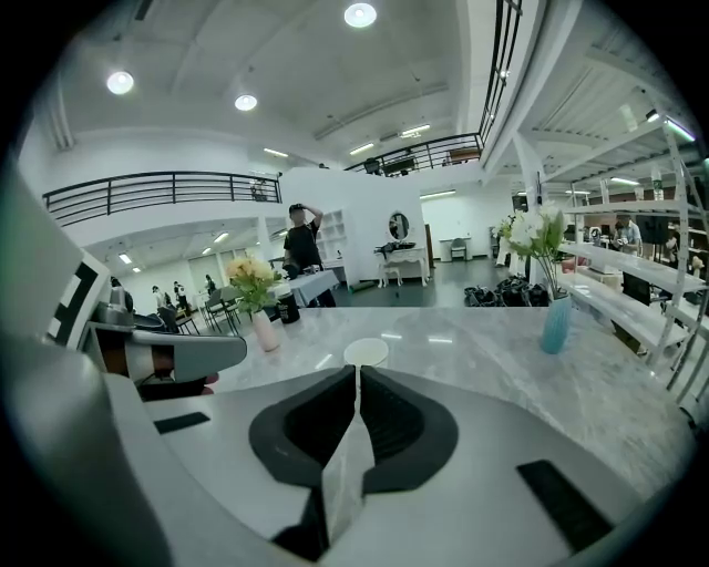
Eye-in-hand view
**Which one is more in the foreground, the spot at pixel (411, 146) or the spot at pixel (230, 326)?**
The spot at pixel (230, 326)

**Which one is more in the foreground, the spot at pixel (234, 349) or the spot at pixel (287, 157)?**
The spot at pixel (234, 349)

**Camera-to-spot at pixel (499, 214) range?**
374 centimetres

**What's the z-distance of the spot at pixel (250, 210) from the camera?**
375 centimetres

**what depth is the spot at pixel (366, 279) at**
388 centimetres

**Determine the distance from the spot at pixel (411, 146) to the spot at pixel (366, 279).**
402 centimetres

